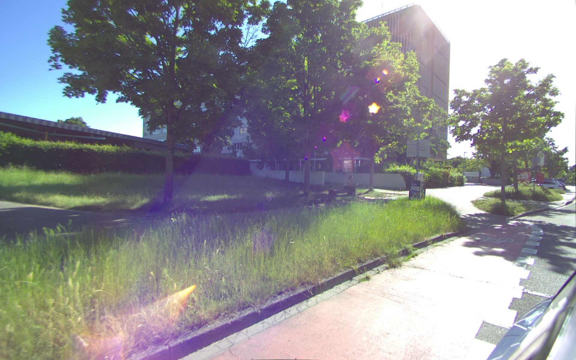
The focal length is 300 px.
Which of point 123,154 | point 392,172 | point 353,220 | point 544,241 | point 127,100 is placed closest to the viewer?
point 353,220

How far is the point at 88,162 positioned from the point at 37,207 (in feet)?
46.1

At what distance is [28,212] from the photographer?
26.0ft

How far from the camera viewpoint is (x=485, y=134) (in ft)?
51.4

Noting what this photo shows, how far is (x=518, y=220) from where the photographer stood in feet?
35.0

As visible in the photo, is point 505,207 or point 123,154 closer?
point 505,207

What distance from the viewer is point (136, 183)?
1659 cm

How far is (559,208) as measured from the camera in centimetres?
1536

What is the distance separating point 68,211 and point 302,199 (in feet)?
27.5

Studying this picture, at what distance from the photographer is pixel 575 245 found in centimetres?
657

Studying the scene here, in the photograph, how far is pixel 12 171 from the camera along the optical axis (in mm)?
17913

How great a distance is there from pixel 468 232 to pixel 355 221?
11.9 ft

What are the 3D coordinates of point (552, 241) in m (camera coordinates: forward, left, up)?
(7.06, -6.37, -1.47)

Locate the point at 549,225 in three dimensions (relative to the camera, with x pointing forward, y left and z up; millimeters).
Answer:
(9446, -8404, -1499)

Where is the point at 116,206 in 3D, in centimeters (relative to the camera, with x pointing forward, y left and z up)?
(920, 519, -89)

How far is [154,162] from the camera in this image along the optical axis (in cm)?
2432

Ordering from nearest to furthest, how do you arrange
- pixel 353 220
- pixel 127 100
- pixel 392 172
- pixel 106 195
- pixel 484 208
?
1. pixel 353 220
2. pixel 127 100
3. pixel 106 195
4. pixel 484 208
5. pixel 392 172

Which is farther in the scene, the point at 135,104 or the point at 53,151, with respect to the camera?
the point at 53,151

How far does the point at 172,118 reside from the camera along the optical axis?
971cm

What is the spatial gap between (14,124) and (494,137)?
108 feet

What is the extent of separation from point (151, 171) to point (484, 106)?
22976 millimetres

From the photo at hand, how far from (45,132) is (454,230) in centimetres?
3124
